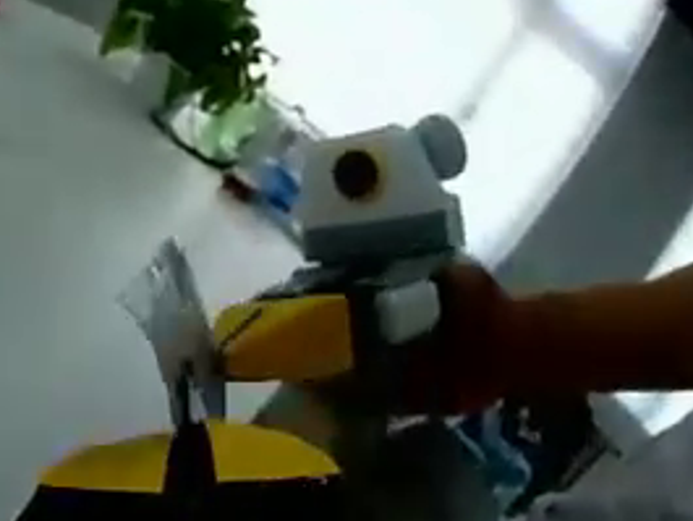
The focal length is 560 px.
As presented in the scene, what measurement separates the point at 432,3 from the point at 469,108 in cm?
52.1

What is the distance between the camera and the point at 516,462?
1371mm

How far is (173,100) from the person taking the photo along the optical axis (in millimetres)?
1085

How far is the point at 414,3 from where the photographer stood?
7.975 ft

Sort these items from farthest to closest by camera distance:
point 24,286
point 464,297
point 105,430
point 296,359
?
1. point 24,286
2. point 105,430
3. point 464,297
4. point 296,359

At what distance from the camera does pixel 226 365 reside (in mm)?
162

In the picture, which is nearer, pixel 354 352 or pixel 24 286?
pixel 354 352

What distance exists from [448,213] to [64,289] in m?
0.287

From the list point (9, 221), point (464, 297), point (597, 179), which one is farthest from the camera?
point (597, 179)

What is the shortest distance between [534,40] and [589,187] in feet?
2.363

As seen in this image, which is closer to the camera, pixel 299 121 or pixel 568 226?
pixel 299 121

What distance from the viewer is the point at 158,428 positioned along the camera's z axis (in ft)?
1.119

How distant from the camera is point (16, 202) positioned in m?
0.413

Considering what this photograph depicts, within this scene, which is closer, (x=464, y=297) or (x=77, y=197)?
(x=464, y=297)

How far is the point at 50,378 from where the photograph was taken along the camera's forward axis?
0.296m

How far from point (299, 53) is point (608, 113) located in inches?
60.58

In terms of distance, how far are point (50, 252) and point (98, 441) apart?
187 millimetres

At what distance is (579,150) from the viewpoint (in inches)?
96.09

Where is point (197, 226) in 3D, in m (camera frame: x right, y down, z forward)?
(-0.203, -0.046, 0.738)

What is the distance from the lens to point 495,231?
2532 millimetres

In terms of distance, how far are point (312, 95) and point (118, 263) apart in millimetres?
2181

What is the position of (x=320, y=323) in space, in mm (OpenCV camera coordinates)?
(-8, 20, 180)

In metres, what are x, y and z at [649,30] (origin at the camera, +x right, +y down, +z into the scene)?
(1.616, -1.025, 2.336)
